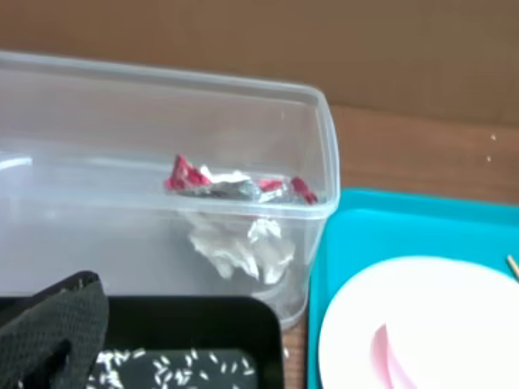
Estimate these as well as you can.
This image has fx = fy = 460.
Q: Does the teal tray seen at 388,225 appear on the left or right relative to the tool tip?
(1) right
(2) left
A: (1) right
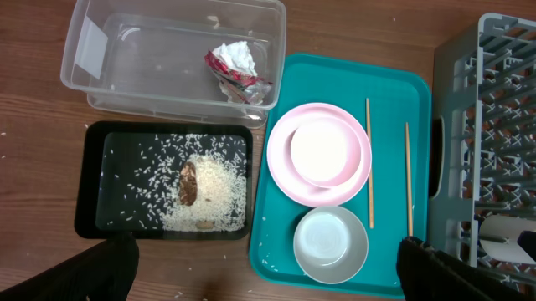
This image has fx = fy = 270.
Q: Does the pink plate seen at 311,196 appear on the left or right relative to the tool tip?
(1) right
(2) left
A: (1) right
